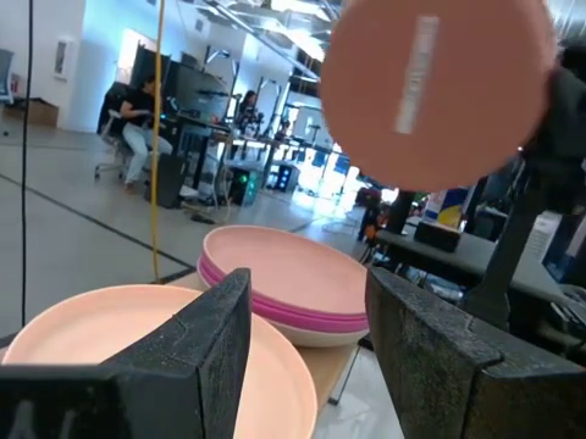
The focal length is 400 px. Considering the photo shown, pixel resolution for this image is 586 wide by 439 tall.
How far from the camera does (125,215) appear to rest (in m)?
3.322

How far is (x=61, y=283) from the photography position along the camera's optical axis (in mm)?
2076

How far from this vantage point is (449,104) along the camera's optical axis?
1.016 feet

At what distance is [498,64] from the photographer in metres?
0.288

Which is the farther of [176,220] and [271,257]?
[176,220]

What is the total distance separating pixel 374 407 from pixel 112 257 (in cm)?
237.1

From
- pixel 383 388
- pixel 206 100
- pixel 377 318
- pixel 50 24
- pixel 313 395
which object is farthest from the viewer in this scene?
pixel 50 24

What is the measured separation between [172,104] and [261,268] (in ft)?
13.163

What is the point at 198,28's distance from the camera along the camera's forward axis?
5162 millimetres

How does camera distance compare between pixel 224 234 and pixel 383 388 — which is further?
pixel 383 388

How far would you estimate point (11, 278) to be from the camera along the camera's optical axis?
1.969 m

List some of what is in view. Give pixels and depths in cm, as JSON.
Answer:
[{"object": "plate", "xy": [437, 90], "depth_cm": 30.9}]

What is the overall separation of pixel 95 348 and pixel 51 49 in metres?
6.336

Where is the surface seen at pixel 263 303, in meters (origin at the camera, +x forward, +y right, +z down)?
(0.326, -0.025, 0.069)

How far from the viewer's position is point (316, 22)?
5.206m

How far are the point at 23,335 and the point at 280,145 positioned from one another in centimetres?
509.6

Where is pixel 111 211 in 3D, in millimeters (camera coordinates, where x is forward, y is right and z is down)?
(3323, -1563, -68)

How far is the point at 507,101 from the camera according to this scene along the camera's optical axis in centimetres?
29.6
